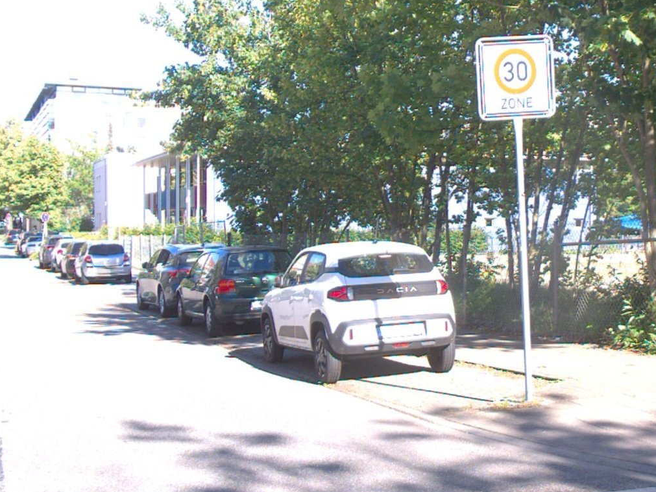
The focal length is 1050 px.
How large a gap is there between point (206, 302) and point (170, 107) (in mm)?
14147

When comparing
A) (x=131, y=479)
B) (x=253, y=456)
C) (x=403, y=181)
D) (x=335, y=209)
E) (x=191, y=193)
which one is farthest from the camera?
(x=191, y=193)

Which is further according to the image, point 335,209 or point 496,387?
point 335,209

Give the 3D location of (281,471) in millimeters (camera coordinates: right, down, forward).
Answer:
(-314, 1466, 7222)

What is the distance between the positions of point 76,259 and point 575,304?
29028 mm

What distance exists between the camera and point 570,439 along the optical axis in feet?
25.8

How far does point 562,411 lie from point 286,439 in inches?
91.1

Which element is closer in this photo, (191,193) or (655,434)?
(655,434)

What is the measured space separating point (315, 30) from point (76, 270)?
72.3 feet

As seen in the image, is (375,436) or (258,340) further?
(258,340)

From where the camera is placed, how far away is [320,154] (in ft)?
78.9

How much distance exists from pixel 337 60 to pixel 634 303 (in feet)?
26.4

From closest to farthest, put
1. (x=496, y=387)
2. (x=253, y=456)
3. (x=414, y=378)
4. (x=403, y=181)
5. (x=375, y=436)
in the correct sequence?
(x=253, y=456) < (x=375, y=436) < (x=496, y=387) < (x=414, y=378) < (x=403, y=181)

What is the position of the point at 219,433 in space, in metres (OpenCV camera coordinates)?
(-0.88, 1.45, 8.67)

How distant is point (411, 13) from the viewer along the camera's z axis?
54.0 feet

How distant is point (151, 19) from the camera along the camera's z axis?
96.0 feet

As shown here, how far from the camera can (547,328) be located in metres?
14.8

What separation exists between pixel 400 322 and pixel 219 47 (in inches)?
776

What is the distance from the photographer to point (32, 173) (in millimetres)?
68493

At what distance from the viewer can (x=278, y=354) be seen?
1387 centimetres

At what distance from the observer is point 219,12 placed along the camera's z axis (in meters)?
31.6

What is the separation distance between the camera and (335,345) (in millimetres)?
11473

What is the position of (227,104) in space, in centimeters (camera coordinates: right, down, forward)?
(-274, -368, 2908)
